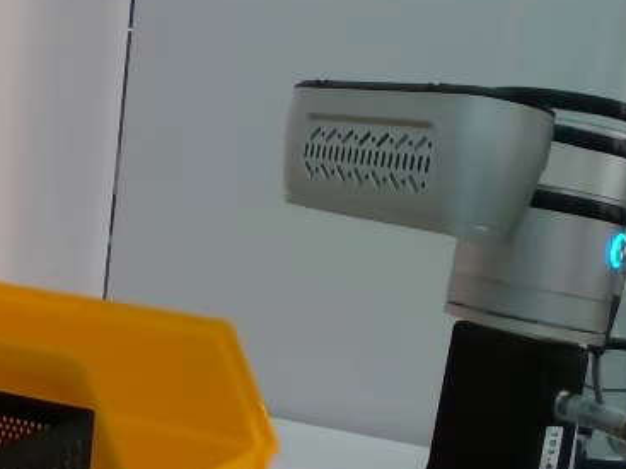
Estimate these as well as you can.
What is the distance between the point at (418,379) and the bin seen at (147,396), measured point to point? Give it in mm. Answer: 314mm
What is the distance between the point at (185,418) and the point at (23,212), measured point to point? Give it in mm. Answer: 294mm
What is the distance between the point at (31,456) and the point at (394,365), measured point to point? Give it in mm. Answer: 498mm
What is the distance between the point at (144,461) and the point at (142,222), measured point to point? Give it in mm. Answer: 345mm
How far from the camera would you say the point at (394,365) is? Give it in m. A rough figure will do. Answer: 0.81m
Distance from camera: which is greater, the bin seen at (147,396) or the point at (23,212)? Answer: the point at (23,212)
